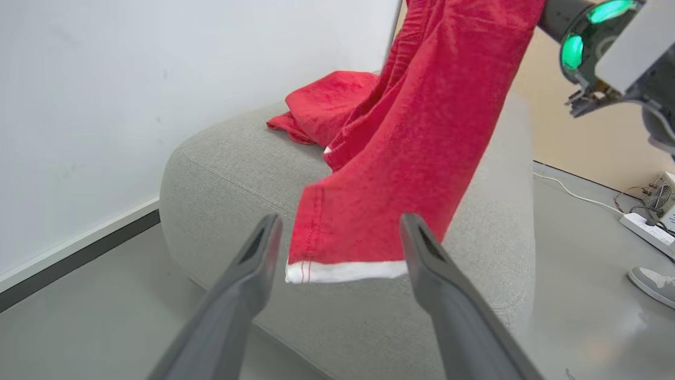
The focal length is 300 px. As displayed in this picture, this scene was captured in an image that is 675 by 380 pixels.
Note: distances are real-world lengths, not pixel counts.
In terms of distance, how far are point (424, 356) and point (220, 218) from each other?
0.301 m

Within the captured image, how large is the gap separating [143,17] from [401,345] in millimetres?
681

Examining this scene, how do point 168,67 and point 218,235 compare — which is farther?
point 168,67

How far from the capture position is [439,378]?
0.311m

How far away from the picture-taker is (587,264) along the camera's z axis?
0.891 metres

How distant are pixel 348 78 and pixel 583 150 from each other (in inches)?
57.52

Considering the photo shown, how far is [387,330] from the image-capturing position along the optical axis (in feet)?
1.055

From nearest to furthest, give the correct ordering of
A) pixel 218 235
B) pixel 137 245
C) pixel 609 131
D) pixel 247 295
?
pixel 247 295 → pixel 218 235 → pixel 137 245 → pixel 609 131

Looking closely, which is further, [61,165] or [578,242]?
[578,242]

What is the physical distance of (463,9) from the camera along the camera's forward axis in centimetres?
19.4

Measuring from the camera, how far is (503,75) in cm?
19.8

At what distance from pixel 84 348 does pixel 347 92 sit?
61.3 cm

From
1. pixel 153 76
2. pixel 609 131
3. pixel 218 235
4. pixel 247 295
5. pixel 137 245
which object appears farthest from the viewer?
pixel 609 131

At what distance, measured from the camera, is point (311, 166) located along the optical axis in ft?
1.331

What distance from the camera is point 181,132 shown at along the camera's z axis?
2.277 ft

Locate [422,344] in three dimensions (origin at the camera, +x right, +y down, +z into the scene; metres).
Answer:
(0.093, 0.167, 0.312)

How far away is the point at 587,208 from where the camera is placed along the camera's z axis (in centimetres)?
117.6

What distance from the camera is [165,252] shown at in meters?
0.666

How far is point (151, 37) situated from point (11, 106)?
0.256 metres

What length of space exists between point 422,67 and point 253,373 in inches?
21.23

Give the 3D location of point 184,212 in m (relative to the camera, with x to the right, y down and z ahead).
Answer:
(-0.225, 0.034, 0.427)

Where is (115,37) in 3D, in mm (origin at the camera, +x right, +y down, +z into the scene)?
(-388, -267, 500)
